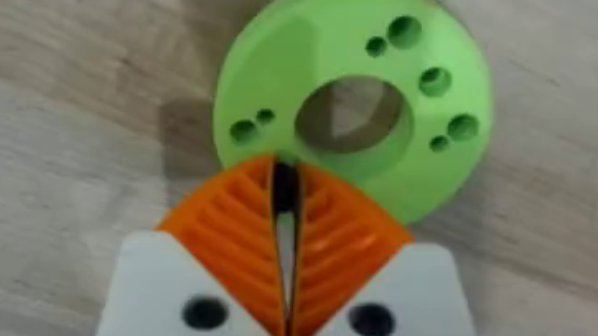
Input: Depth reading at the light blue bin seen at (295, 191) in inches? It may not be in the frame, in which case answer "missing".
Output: missing
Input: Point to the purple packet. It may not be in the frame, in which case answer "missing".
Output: missing
Input: Now find how far the green disc seen at (404, 68) is from the spot at pixel (211, 35). Measure in inches. It may not be in the frame, in which case answer "missing".
Output: 2.6
